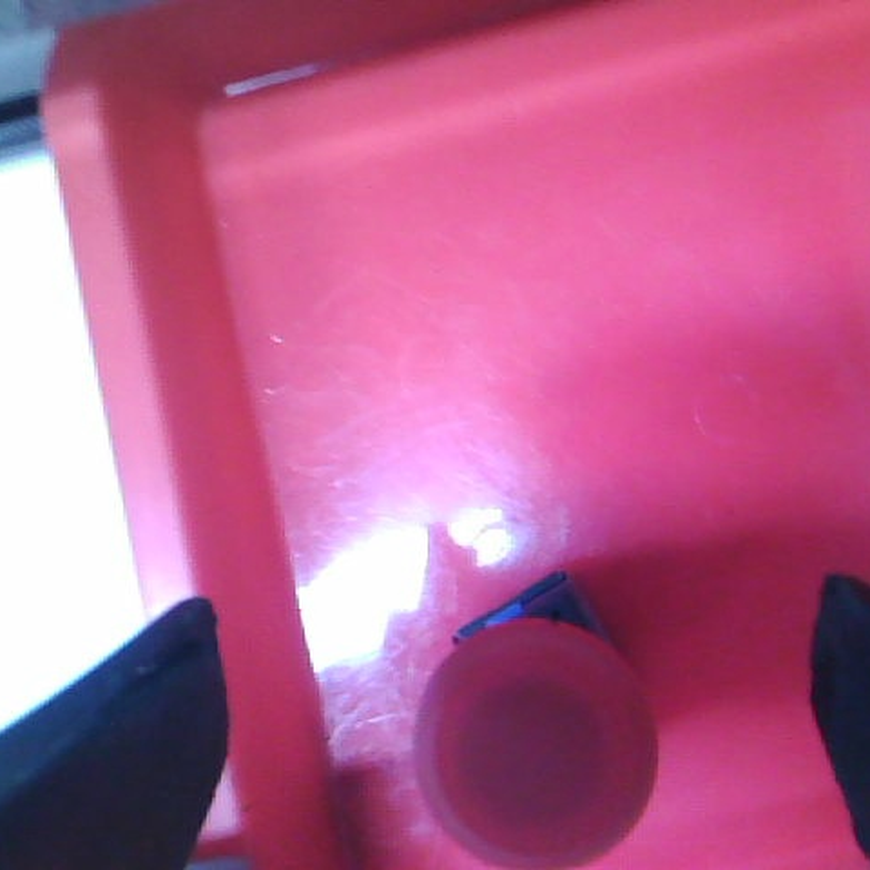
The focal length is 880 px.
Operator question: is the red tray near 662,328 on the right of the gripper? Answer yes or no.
Yes.
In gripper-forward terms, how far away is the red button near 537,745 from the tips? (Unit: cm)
Estimated 1.0 centimetres.
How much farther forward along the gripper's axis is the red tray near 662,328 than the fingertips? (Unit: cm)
10.9 centimetres or so.
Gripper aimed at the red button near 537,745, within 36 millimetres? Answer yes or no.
Yes.
